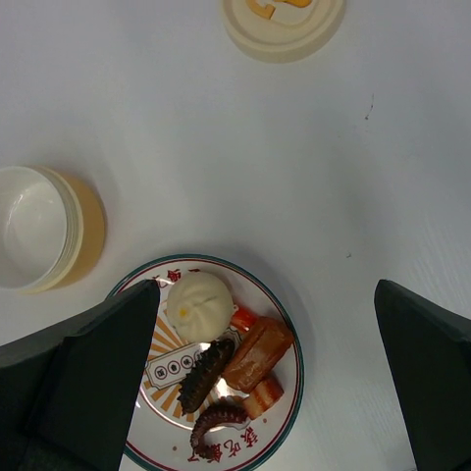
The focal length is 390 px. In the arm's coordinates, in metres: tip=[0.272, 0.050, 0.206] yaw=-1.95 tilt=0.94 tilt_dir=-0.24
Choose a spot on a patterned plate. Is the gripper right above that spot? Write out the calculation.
Patterned plate: at (158, 442)
Going straight down, the gripper lands at: (311, 274)
Offset right in the image: about -0.140 m
Offset up in the image: about -0.152 m
Image right, in the arm's axes = (cos(yaw), sin(yaw)) = (cos(-1.95), sin(-1.95)) = (-0.370, -0.929)
Image up, in the arm's axes = (-sin(yaw), cos(yaw)) = (0.929, -0.370)
Move = offset right * image right + offset up * image up = -0.140 * (-0.370, -0.929) + (-0.152) * (0.929, -0.370) = (-0.089, 0.186) m
Goal = tip + move = (0.272, 0.050) + (-0.089, 0.186) = (0.183, 0.236) m
Distance to move = sqrt((-0.089)^2 + 0.186^2) = 0.206 m
Lined up (within 0.02 m)? 0.206 >= 0.02, so no
